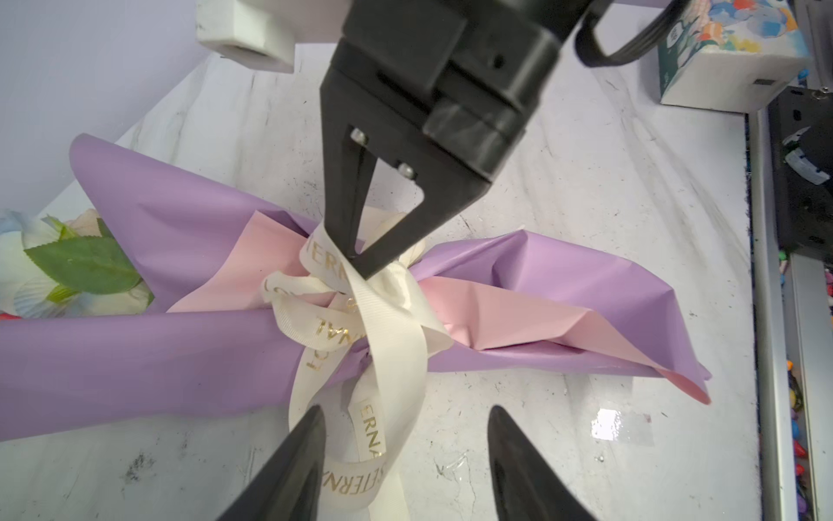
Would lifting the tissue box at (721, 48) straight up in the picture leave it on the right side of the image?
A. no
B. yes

B

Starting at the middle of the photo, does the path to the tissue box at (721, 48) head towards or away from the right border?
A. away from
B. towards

B

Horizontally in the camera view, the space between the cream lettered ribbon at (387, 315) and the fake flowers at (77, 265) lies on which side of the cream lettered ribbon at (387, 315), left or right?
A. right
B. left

B

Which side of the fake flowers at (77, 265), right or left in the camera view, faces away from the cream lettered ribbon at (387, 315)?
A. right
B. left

B

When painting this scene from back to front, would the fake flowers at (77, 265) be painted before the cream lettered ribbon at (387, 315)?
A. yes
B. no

A

